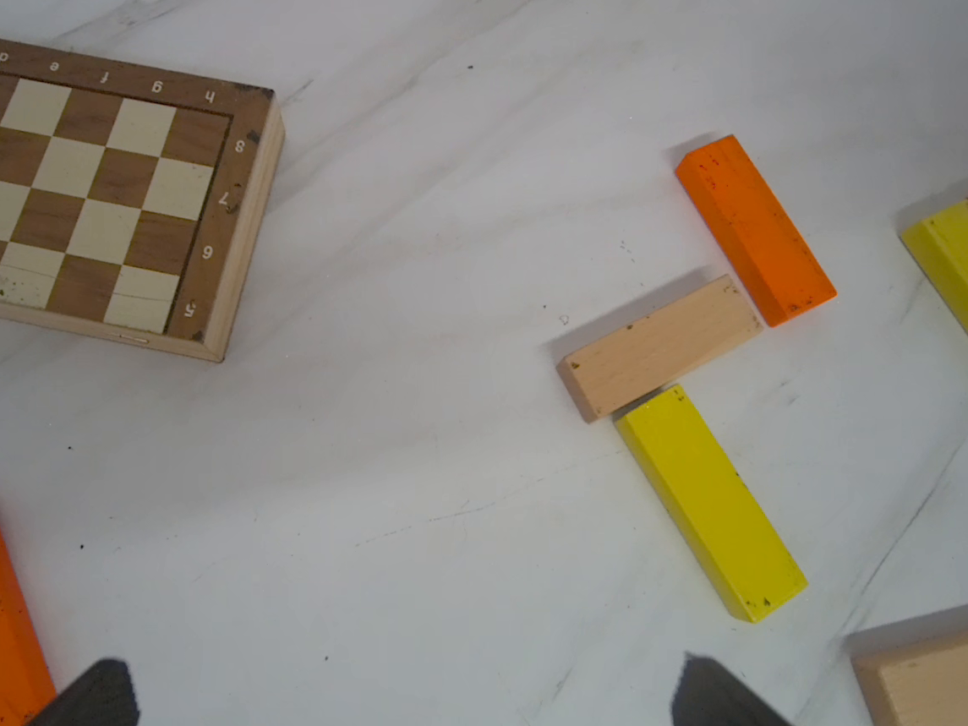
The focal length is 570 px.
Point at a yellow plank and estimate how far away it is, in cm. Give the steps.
Location: (750, 566)
Endpoints: (678, 526), (745, 484)
Span in the image = sqrt((745 - 678)^2 + (526 - 484)^2) = 79 px
Actual span ≈ 3.2 cm
Distance from the camera = focal length * actual span / span in the image = 570 * 3.2 / 79 = 23.1 cm
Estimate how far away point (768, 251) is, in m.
0.27
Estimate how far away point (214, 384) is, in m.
0.26
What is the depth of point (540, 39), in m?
0.32
